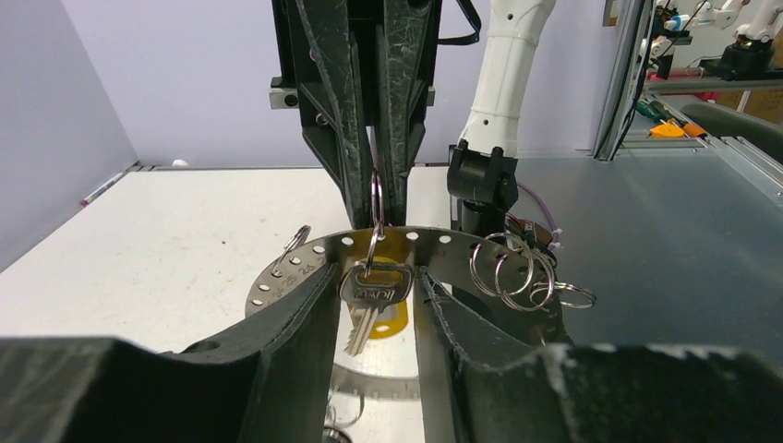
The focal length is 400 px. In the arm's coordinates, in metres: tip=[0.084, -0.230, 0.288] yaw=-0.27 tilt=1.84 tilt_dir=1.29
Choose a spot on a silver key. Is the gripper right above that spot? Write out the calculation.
Silver key: at (370, 295)
Where the gripper would land: (375, 271)
Error right in the picture ≈ -0.001 m
Error up in the picture ≈ -0.013 m
Picture right, in the arm's axes = (cos(yaw), sin(yaw)) = (cos(-0.27), sin(-0.27)) = (0.964, -0.267)
Picture up, in the arm's axes = (-sin(yaw), cos(yaw)) = (0.267, 0.964)
Move = error right × picture right + error up × picture up = -0.001 × (0.964, -0.267) + (-0.013) × (0.267, 0.964) = (-0.004, -0.012) m
New position = tip + move = (0.084, -0.230) + (-0.004, -0.012) = (0.080, -0.242) m
Distance to move = √((-0.004)² + (-0.012)²) = 0.013 m
Lined up (within 0.02 m)? 0.013 < 0.02, so yes
